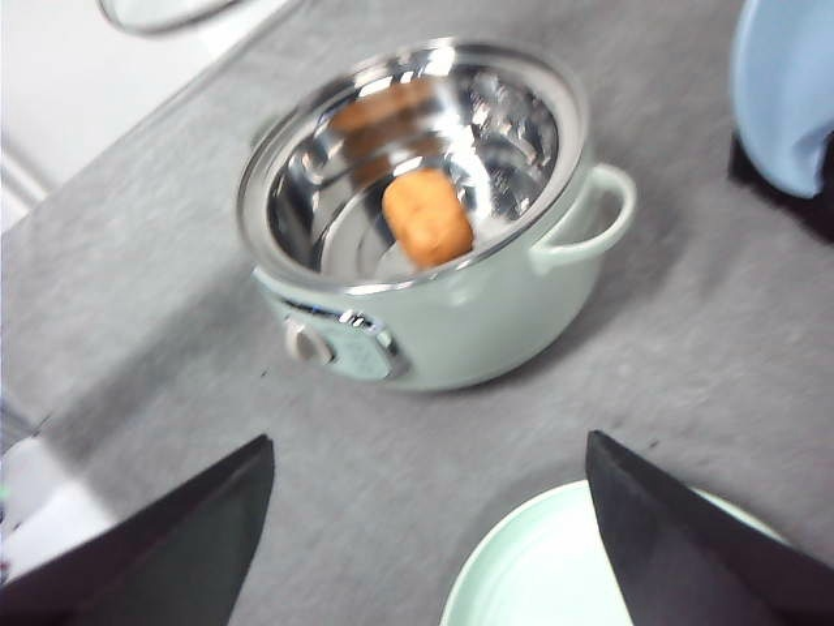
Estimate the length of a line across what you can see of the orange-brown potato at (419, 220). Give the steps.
Real size ≈ 5.1 cm
Endpoints: (394, 233), (458, 202)
Apparent size = √((458 - 394)² + (233 - 202)²) = 71 px
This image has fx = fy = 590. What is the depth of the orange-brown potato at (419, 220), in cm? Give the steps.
Depth = focal length · real size / apparent size = 590 · 5.1 / 71 = 42.4 cm
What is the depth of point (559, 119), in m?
0.37
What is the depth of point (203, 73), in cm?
82.9
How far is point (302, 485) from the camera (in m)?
0.41
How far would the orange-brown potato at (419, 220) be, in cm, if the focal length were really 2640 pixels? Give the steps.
Depth = focal length · real size / apparent size = 2640 · 5.1 / 71 = 189.6 cm
